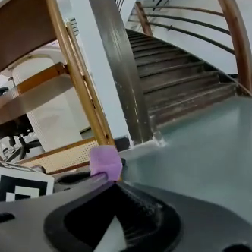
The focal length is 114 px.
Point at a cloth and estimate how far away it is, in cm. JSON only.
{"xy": [105, 161], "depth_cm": 23.2}
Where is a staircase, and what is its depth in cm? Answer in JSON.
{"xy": [191, 85], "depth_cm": 101.7}
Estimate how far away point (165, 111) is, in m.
0.807
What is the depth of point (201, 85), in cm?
103.2
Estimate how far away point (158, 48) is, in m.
1.584
